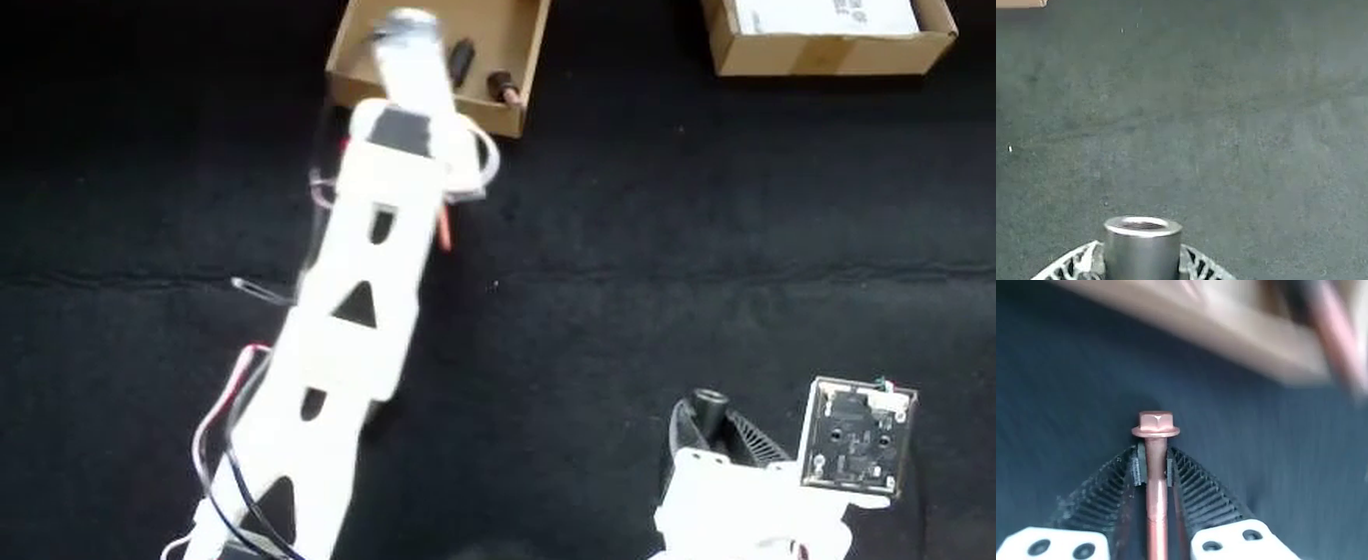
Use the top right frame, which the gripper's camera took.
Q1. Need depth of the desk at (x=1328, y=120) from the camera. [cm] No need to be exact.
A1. 30 centimetres

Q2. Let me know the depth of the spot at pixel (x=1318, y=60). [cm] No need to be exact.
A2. 33 centimetres

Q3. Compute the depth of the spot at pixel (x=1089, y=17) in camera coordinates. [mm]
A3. 372 millimetres

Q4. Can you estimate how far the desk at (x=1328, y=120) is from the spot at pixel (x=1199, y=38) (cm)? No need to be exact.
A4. 11 centimetres

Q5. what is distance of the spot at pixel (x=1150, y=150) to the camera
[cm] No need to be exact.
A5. 30 centimetres

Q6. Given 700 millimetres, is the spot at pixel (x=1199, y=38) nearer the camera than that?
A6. yes

